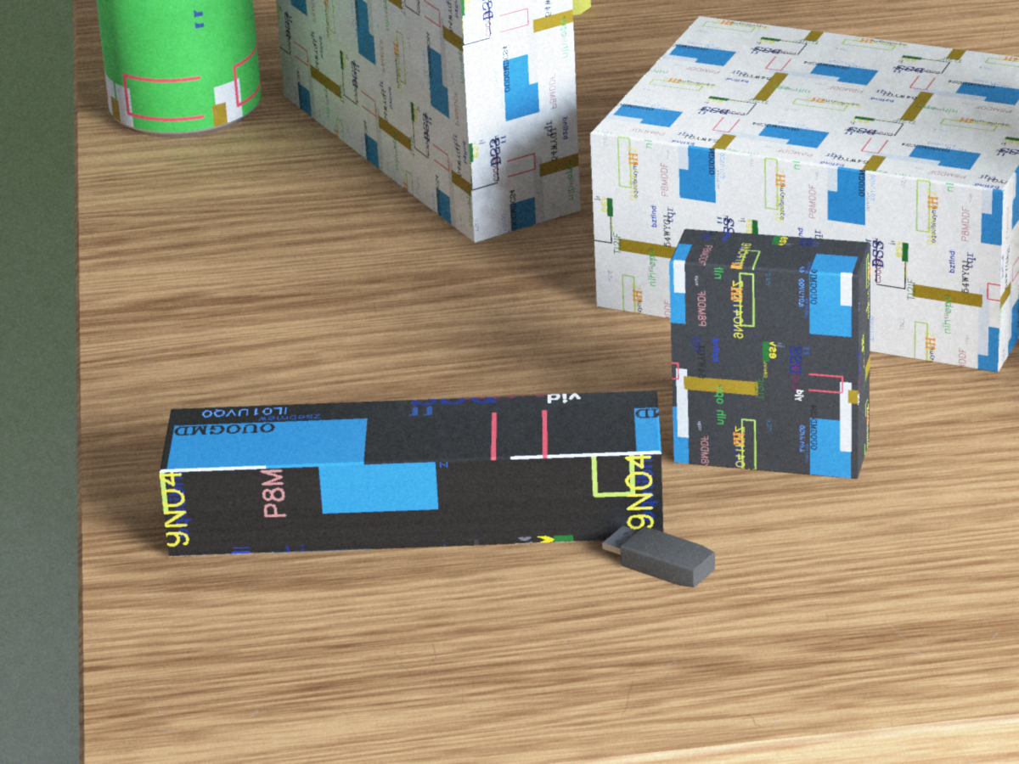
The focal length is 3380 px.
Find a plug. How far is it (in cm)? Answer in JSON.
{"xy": [661, 555], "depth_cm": 125.6}
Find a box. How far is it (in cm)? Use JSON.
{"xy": [411, 473], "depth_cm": 126.9}
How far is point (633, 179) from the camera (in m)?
1.408
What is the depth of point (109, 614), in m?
1.256
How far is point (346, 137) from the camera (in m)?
1.596
